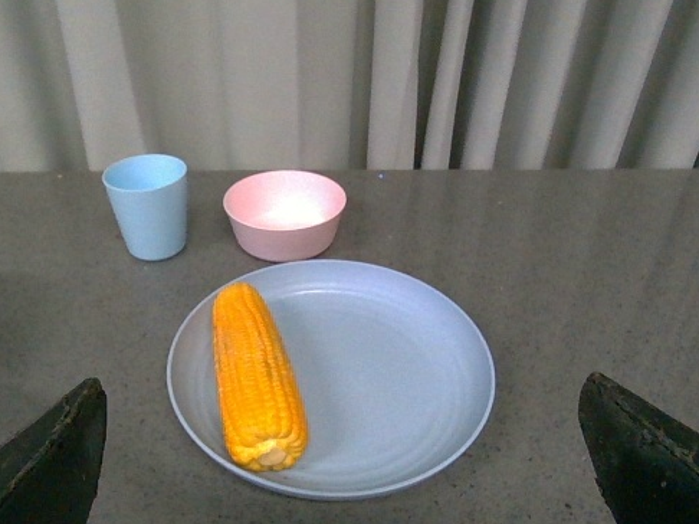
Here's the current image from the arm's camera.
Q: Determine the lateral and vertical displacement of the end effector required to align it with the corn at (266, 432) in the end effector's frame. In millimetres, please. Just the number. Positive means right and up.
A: -24, -179
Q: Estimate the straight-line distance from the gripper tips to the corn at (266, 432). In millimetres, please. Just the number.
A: 242
